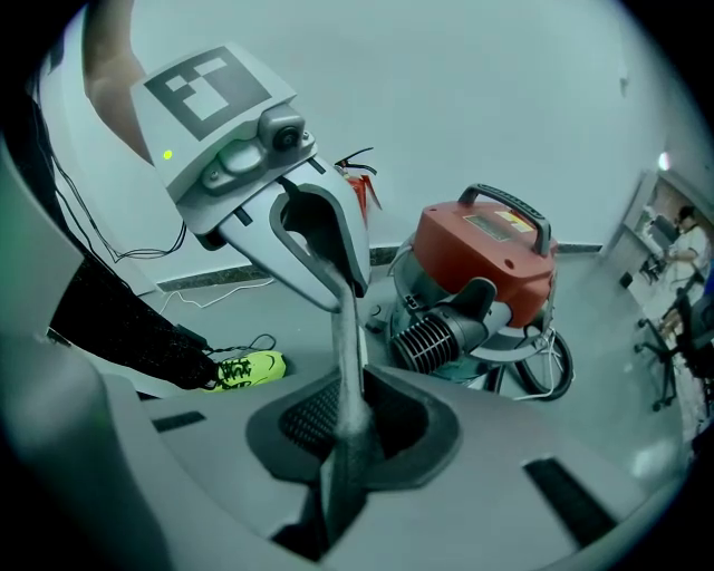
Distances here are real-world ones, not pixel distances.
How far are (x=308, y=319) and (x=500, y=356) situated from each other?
577mm

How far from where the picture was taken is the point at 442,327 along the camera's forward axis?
0.482 feet

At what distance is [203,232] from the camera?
7.3cm

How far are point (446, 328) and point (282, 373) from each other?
50.2cm

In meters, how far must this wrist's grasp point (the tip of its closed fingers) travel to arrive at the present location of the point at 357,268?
0.067

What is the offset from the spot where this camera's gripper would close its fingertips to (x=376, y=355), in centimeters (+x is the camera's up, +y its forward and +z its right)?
(-17.1, 38.8, 7.0)

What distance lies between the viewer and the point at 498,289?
13.9cm

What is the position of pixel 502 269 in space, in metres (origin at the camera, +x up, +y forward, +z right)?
(0.013, 0.127, 0.137)

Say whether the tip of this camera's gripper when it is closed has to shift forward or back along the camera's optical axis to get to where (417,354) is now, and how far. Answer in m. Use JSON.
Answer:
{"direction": "forward", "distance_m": 0.028}

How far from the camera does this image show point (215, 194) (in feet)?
0.238

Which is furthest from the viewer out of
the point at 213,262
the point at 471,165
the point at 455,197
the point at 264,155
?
the point at 213,262

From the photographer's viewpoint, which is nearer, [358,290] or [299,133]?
[299,133]

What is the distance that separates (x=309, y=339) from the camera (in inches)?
21.82

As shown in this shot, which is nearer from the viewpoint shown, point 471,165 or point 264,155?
point 264,155

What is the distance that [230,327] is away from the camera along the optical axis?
0.598m

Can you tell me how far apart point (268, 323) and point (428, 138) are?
86.6cm

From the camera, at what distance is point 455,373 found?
0.962ft

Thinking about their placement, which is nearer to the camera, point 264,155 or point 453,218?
point 264,155

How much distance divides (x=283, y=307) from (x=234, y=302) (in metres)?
0.276

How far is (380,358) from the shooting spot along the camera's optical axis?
484 mm

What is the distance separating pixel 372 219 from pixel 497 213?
0.457 meters

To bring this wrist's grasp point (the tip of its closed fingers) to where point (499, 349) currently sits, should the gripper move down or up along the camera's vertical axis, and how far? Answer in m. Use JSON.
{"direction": "down", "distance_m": 0.036}

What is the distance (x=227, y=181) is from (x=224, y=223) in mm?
25

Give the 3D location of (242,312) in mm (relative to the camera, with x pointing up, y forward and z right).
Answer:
(-130, 646, -497)

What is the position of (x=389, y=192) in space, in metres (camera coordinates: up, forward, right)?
(0.320, 0.542, 0.118)

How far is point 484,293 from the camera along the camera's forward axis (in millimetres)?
124

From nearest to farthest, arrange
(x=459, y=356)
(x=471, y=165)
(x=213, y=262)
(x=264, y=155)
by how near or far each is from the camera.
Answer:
(x=264, y=155), (x=459, y=356), (x=471, y=165), (x=213, y=262)
